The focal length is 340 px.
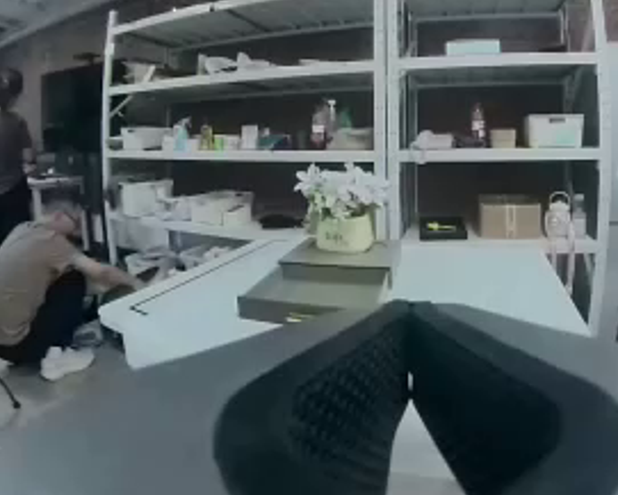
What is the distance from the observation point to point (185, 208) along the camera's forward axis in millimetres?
2125

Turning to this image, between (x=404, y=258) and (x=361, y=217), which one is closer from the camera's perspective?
(x=361, y=217)

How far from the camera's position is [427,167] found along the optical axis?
6.591ft

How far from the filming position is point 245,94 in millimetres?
2331

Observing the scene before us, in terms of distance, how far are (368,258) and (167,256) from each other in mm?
1933

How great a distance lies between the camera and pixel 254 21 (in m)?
1.912

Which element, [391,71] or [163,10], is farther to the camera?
[163,10]

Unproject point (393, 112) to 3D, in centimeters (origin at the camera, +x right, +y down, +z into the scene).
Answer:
(36.4, -59.0, 141.4)

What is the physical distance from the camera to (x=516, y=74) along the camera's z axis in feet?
4.394

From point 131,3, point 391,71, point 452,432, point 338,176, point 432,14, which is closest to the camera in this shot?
point 452,432

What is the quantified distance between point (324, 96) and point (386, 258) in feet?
5.769

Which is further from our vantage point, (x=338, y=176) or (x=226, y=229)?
(x=226, y=229)

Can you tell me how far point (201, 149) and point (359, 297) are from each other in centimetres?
167.4

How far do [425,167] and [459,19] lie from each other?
3.198 ft

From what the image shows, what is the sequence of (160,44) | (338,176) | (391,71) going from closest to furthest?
(338,176)
(391,71)
(160,44)

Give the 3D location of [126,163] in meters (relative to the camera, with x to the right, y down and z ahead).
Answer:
(-1.480, -0.594, 2.684)

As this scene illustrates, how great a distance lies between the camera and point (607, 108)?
997 millimetres

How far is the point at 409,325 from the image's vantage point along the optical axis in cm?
11.2

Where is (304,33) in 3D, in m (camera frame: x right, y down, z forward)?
(-0.092, -1.439, 2.072)

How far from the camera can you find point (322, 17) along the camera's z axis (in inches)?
71.03

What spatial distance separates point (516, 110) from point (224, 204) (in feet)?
6.022

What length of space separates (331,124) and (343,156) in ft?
0.716

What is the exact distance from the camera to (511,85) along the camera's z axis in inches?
64.35
